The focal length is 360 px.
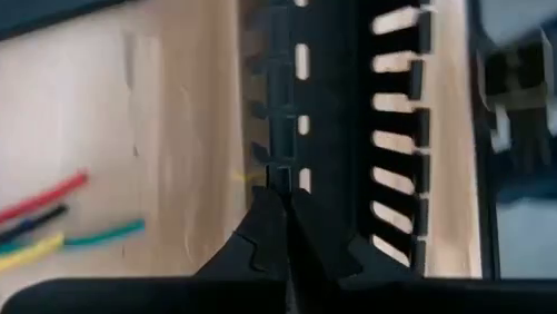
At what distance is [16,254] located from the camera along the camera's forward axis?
0.15 meters

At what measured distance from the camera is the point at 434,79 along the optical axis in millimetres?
270

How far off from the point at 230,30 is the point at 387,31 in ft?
0.32

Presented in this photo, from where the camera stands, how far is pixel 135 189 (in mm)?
174

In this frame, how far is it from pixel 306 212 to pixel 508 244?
11.27 inches

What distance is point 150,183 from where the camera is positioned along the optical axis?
178 millimetres

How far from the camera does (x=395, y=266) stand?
65 mm

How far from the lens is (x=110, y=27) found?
0.17 metres

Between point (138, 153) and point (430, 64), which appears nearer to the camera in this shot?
point (138, 153)

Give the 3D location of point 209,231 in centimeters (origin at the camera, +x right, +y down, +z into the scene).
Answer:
(-3.7, 3.9, 18.9)

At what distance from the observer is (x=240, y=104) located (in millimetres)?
200

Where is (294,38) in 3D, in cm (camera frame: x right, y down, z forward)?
(0.5, -3.8, 11.5)

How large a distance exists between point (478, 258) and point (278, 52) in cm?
24.4

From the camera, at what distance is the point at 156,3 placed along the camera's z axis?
0.18 meters

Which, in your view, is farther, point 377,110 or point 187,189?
point 187,189

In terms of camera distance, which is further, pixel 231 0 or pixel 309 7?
pixel 231 0

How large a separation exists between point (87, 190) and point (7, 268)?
45mm
